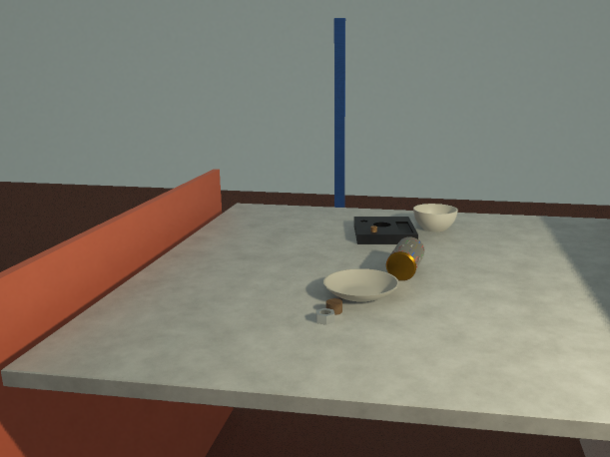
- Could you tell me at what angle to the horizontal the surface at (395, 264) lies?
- About 90°.
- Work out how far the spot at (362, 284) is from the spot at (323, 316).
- About 19.9cm.
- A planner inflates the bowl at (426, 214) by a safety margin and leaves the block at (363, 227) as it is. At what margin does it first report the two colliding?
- About 1.4cm.
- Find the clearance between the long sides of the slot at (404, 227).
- About 3.5cm.
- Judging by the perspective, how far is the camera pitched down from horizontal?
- About 16°.
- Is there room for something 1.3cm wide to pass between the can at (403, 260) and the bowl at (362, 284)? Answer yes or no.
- Yes.
